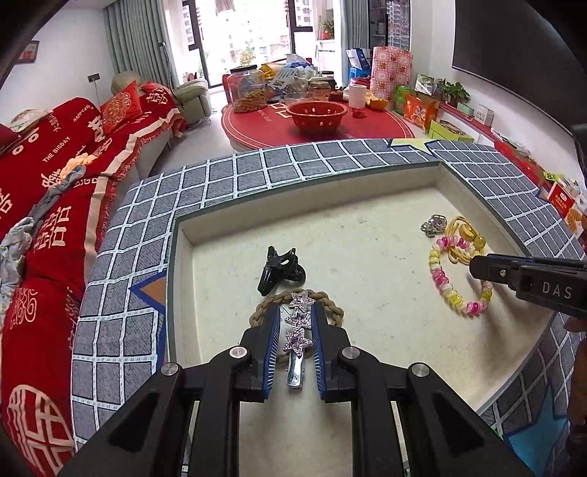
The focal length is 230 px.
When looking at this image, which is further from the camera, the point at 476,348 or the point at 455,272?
the point at 455,272

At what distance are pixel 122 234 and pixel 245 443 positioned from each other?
26.1cm

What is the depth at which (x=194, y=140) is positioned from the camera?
174.7cm

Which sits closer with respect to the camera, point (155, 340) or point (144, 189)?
point (155, 340)

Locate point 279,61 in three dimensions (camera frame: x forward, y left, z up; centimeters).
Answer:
(103.3, 10.4, 117.6)

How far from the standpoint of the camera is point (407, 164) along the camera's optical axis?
0.206m

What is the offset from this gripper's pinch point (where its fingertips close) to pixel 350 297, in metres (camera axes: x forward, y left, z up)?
(0.023, -0.039, 0.002)

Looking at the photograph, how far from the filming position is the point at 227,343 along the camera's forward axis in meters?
0.139

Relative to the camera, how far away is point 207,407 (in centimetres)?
4.7

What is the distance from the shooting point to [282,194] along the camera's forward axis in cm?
18.9

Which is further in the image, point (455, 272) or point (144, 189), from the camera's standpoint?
point (144, 189)

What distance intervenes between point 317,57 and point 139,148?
12.628 ft

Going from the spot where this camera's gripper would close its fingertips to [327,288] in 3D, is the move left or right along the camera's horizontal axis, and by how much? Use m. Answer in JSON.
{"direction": "right", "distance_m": 0.023}

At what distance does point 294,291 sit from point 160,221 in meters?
0.182

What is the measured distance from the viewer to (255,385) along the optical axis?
6.3 centimetres

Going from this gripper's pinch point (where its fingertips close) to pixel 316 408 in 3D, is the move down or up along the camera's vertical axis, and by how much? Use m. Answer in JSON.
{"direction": "down", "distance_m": 0.057}

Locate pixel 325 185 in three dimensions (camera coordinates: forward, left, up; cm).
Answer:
(19.5, -2.6, 5.9)

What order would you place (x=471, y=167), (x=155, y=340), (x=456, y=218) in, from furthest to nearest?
(x=471, y=167)
(x=456, y=218)
(x=155, y=340)

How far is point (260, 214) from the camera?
0.639 feet

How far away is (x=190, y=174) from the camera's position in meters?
0.284

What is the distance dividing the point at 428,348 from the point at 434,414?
9.9cm

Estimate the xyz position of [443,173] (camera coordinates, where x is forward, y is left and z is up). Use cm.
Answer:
(21.2, -17.2, 9.0)

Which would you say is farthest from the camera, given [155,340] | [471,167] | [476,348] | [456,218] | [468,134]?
[468,134]

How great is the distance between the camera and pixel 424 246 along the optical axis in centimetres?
17.7

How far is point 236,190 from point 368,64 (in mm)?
2989

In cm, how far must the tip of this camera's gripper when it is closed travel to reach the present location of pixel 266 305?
2.4

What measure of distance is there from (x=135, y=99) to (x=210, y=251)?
1.976 meters
